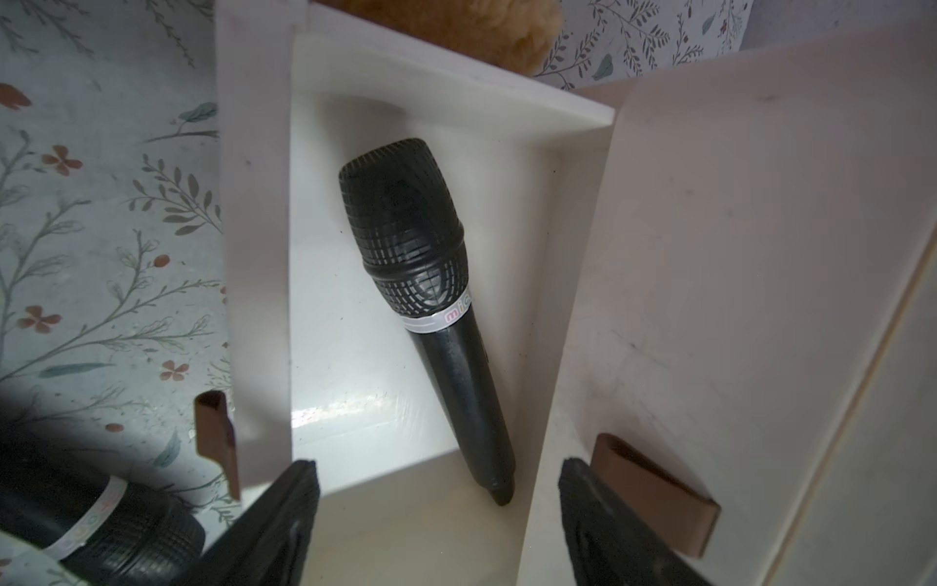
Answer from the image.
hmm, the open white drawer located at (406, 66)... left of my hand or right?
Left.
Exercise: find the lateral displacement from the fingertips to the black microphone located at (430, 304).
0.7 centimeters left.
How far into the scene is the black microphone located at (430, 304), counting from the camera?
~14.3 centimeters.
Teleop check: in the wrist view, should I jog up or down to line up with the open white drawer located at (406, 66), and how far?
9.9 centimeters up.
How far past the fingertips, in the pointing direction, is the open white drawer located at (406, 66)?
~4.4 centimeters.
For the black microphone located at (430, 304), give the up-or-down offset from the gripper's boresight in the wrist image.
1.8 centimeters up.
